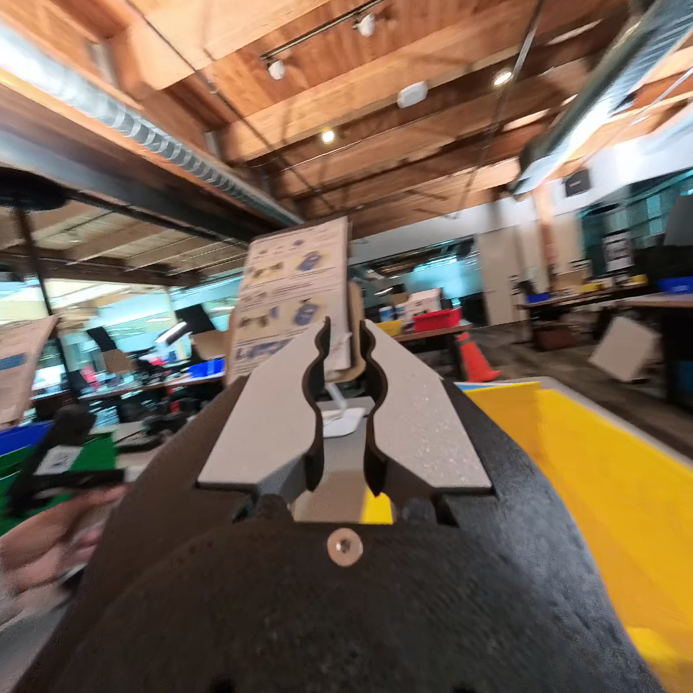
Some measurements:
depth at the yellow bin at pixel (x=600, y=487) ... 27.8 cm
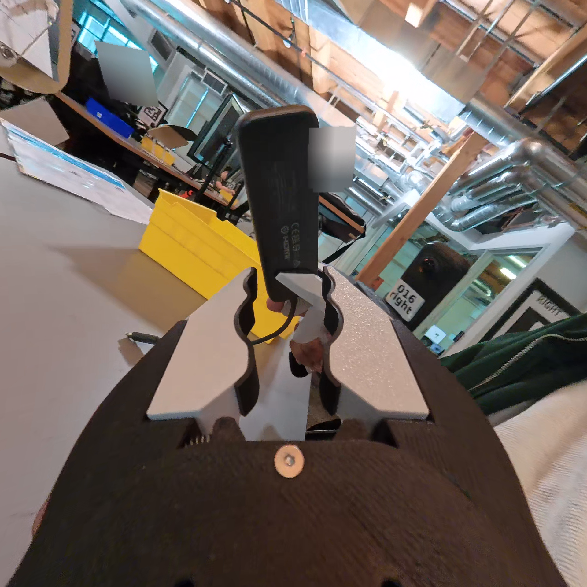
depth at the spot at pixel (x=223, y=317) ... 9.5 cm
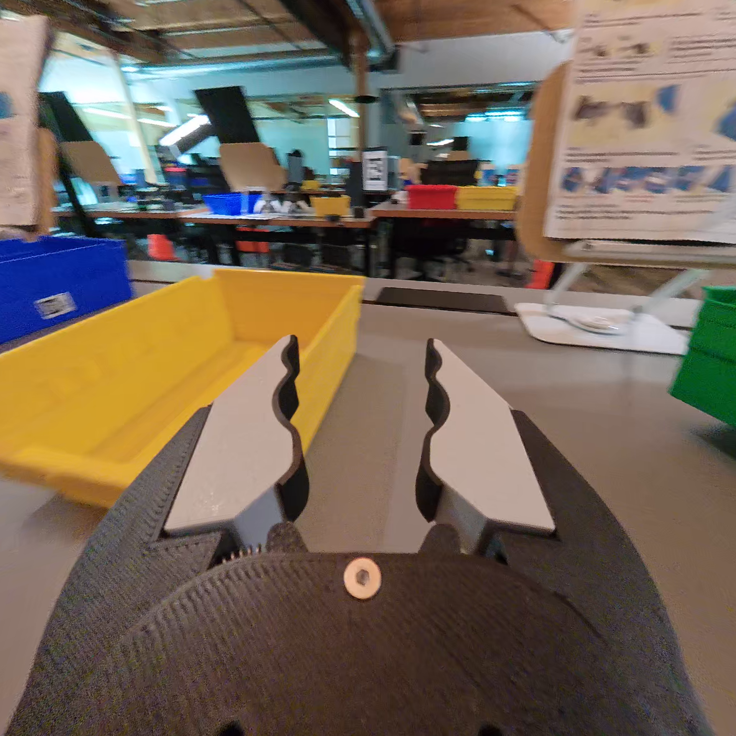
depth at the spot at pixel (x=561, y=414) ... 32.5 cm
